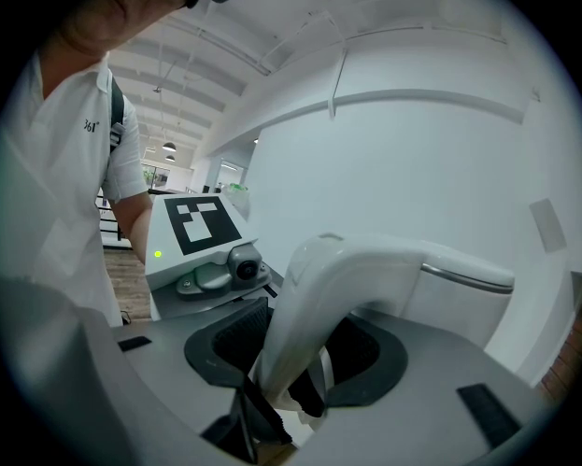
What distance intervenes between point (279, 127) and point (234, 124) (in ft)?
5.398

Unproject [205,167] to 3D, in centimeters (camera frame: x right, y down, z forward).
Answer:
(-286.4, -219.4, 404.9)

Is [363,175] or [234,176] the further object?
[234,176]

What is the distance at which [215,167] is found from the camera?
4125 millimetres

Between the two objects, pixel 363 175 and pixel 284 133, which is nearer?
pixel 363 175

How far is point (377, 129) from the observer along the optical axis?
0.611m

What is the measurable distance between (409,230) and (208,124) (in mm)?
6336

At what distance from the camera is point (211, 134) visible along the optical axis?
11.732 ft

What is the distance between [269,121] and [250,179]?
689mm

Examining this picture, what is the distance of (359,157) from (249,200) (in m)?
1.111

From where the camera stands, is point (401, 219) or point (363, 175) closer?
point (401, 219)

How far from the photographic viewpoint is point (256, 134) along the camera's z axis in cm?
165.5

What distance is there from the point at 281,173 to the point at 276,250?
0.645 meters

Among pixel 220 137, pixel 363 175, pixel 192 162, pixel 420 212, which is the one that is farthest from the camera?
pixel 192 162

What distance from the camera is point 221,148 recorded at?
261.8 cm

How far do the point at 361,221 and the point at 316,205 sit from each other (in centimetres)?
30.8

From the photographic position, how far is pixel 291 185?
3.415ft

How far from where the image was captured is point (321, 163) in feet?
2.825

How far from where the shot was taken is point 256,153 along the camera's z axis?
1.460 m

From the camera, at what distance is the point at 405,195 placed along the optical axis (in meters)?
0.530

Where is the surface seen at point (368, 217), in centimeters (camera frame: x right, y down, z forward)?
(38.8, -7.9, 64.8)

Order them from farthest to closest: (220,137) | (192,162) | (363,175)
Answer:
(192,162), (220,137), (363,175)

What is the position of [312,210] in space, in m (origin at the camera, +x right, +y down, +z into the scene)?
(0.138, -0.144, 0.888)
